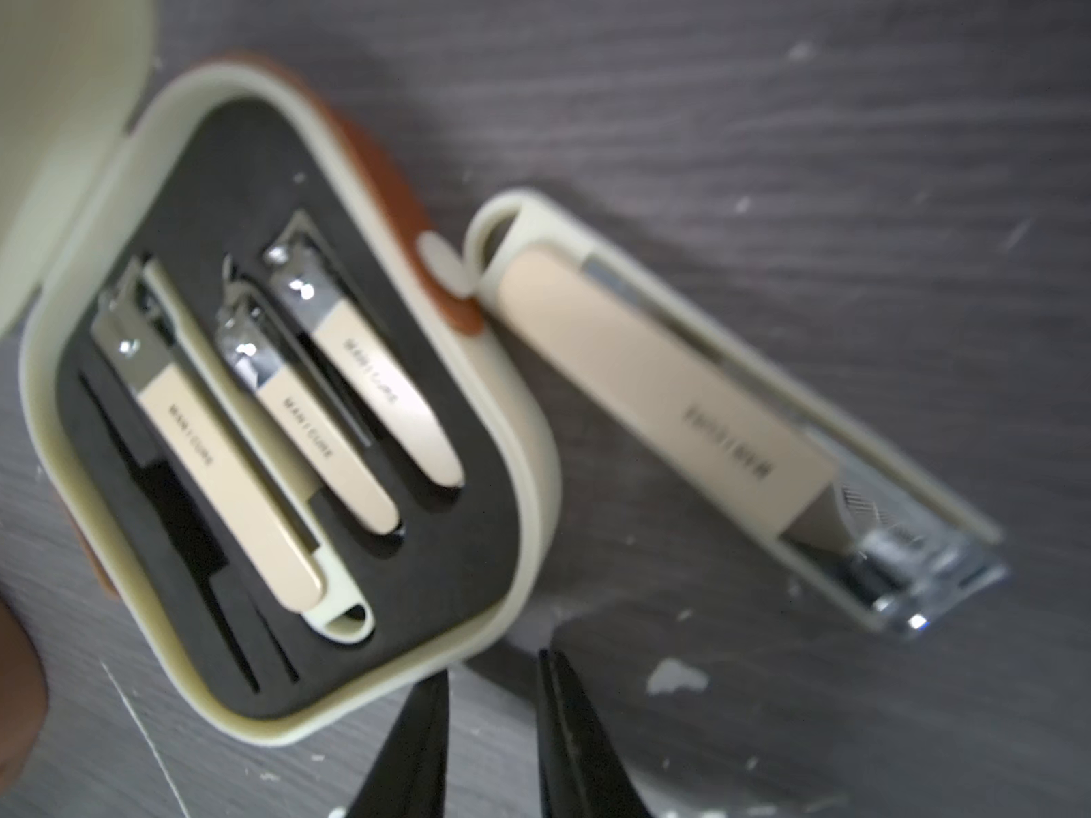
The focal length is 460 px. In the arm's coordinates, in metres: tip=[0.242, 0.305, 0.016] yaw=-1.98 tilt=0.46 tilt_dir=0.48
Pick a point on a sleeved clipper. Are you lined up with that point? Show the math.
Sleeved clipper: at (689, 397)
Where the gripper would land: (523, 656)
Error right in the image ~ 0.030 m
Error up in the image ~ 0.057 m
Image right, in the arm's axes = (cos(yaw), sin(yaw)) = (cos(-1.98), sin(-1.98)) = (-0.398, -0.917)
Image up, in the arm's axes = (-sin(yaw), cos(yaw)) = (0.917, -0.398)
Move = error right * image right + error up * image up = 0.030 * (-0.398, -0.917) + 0.057 * (0.917, -0.398) = (0.040, -0.050) m
New position = tip + move = (0.242, 0.305) + (0.040, -0.050) = (0.282, 0.255) m
Distance to move = sqrt(0.040**2 + (-0.050)**2) = 0.064 m
Lined up (within 0.02 m)? 0.064 >= 0.02, so no
